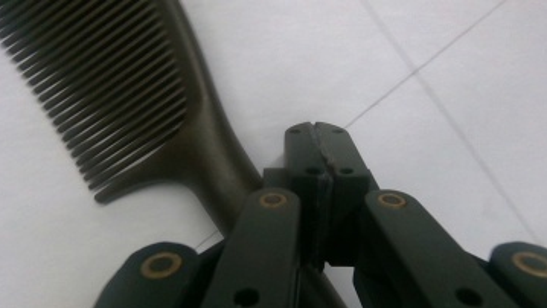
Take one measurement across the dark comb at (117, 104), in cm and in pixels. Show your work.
True span ≈ 4.9 cm
Edge pixels: (63, 138), (200, 54)
Span in pixels = sqrt((200 - 63)^2 + (138 - 54)^2) = 161 px
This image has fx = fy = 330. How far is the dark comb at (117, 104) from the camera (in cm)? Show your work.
Depth = focal length * true span / span in pixels = 330 * 4.9 / 161 = 10.0 cm
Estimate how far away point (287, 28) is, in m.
0.112
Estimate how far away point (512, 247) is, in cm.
6.5
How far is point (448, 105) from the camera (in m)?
0.120
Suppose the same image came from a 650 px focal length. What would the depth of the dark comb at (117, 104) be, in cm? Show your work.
Depth = focal length * true span / span in pixels = 650 * 4.9 / 161 = 19.8 cm
